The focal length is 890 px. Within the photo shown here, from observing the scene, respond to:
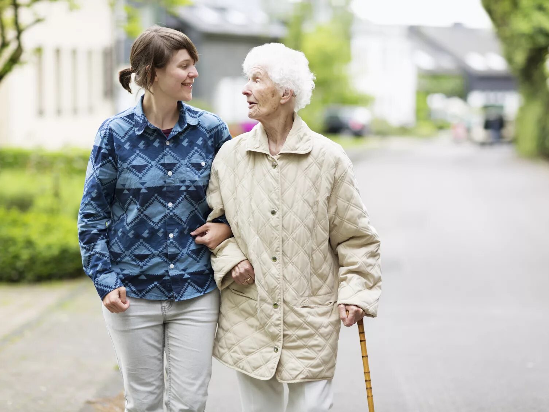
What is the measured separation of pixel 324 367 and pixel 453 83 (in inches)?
2605

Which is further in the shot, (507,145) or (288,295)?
(507,145)

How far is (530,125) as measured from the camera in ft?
94.2

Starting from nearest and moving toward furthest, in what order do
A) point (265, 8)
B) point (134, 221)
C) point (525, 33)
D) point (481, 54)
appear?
point (134, 221) < point (525, 33) < point (265, 8) < point (481, 54)

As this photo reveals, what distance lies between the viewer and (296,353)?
3548 millimetres

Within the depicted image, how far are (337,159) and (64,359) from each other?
3624 mm

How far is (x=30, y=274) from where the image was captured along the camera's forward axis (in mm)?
9202

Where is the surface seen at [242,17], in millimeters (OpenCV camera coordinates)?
(-1643, -9725, 45740)

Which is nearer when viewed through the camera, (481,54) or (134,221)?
(134,221)

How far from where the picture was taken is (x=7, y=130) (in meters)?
18.8

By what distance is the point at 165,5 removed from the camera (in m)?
10.7

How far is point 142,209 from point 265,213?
0.48 metres

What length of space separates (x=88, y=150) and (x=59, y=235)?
9562mm

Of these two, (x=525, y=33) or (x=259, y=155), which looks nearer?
(x=259, y=155)

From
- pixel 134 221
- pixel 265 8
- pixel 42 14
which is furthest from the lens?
pixel 265 8

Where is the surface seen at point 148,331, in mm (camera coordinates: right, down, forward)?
(-507, 506, 3569)

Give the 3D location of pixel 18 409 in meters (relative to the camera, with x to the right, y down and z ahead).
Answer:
(-1.51, 1.20, 5.23)

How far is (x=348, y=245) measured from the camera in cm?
359

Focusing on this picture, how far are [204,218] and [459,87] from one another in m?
66.1

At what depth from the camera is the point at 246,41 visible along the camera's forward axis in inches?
1699

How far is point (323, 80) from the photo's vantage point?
39.5 meters

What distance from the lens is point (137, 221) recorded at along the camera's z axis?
3.49 m

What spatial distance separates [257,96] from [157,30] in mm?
466
